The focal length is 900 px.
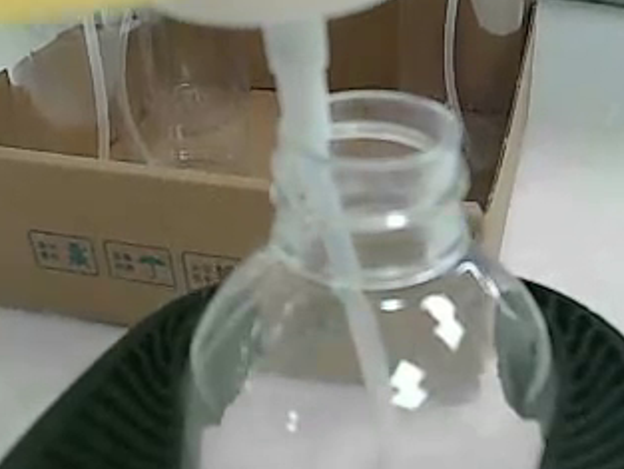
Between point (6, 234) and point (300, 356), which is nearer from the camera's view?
point (300, 356)

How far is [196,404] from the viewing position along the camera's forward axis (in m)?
0.112

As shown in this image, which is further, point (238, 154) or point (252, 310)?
point (238, 154)

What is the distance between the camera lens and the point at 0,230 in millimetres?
264

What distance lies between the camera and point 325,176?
101 mm

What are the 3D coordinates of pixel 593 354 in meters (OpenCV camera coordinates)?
(0.034, 0.015, 0.109)

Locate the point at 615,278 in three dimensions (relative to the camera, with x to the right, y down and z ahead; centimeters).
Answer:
(10.1, 1.5, 29.5)

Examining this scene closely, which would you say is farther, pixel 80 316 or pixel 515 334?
pixel 80 316

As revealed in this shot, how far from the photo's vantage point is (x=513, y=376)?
0.359 ft

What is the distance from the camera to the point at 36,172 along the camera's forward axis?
0.246 metres

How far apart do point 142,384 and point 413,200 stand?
0.124ft

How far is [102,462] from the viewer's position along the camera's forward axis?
0.315 feet

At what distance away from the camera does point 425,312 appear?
10.8 cm

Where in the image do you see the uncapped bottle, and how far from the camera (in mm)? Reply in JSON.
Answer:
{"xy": [365, 334], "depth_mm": 108}

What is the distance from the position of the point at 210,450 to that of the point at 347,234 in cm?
3.0

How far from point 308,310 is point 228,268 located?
0.137m

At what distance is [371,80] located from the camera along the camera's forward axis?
40.1cm
